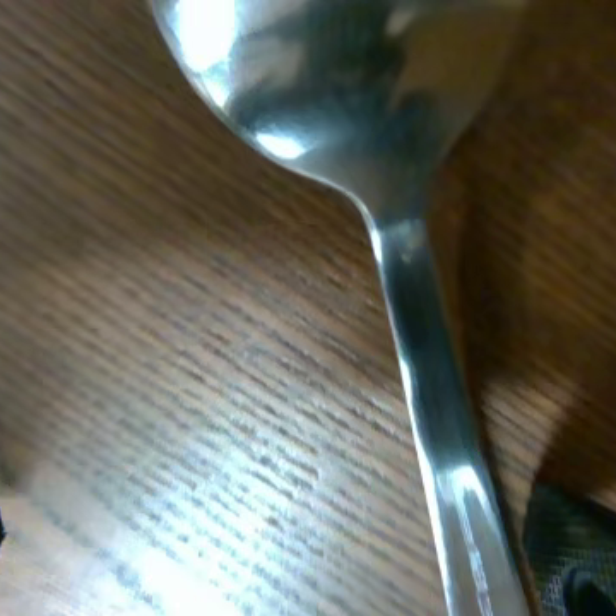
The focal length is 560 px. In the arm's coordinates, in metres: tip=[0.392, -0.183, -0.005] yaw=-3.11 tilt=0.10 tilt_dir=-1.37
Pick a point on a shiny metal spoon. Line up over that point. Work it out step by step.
Shiny metal spoon: pixel (348, 82)
Where the gripper would land: (256, 489)
Offset right in the picture ≈ 0.011 m
Offset up in the picture ≈ 0.068 m
Picture right, in the arm's axes = (cos(yaw), sin(yaw)) = (cos(-3.11), sin(-3.11)) = (-1.000, -0.032)
Picture up, in the arm's axes = (-sin(yaw), cos(yaw)) = (0.032, -1.000)
Move = offset right × picture right + offset up × picture up = 0.011 × (-1.000, -0.032) + 0.068 × (0.032, -1.000) = (-0.009, -0.068) m
Target = tip + move = (0.392, -0.183) + (-0.009, -0.068) = (0.383, -0.251) m
Distance to move = √((-0.009)² + (-0.068)²) = 0.069 m
Lined up before moving (within 0.02 m)? 0.069 ≥ 0.02, so no
